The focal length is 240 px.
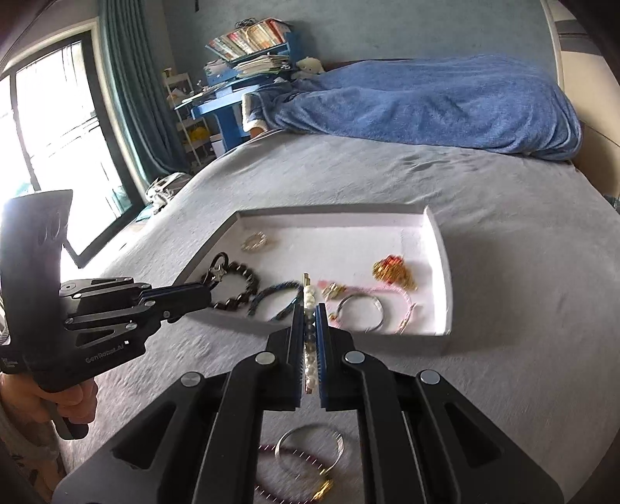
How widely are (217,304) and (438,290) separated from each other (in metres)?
0.23

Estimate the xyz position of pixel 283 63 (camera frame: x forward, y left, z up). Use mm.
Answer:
(1017, 134, 1066)

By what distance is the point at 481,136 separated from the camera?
0.54 meters

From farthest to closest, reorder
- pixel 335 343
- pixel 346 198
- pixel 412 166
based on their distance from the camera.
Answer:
pixel 412 166 → pixel 346 198 → pixel 335 343

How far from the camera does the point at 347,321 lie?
215mm

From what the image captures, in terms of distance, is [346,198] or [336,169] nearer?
[346,198]

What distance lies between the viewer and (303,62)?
3.860 ft

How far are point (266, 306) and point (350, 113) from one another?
2.622 feet

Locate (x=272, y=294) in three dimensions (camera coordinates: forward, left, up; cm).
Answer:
(26.2, 3.9, -4.5)

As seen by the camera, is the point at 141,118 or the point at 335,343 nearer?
the point at 335,343

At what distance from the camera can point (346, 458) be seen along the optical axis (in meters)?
0.12

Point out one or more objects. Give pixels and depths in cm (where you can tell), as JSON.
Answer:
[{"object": "dark bead bracelet", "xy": [242, 282]}, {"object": "shallow white tray", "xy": [328, 213], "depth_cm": 32.7}, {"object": "silver bangle", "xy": [359, 313]}, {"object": "blue desk", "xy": [228, 104], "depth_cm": 125.3}, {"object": "blue braided bracelet", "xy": [273, 299]}, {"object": "purple bead bracelet", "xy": [270, 480]}]

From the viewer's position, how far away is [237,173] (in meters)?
0.62

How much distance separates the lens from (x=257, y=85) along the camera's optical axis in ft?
3.53

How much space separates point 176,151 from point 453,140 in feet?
6.61

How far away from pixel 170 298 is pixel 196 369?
10.4 centimetres

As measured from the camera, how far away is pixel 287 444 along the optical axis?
0.449ft

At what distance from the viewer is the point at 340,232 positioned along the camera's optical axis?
323mm
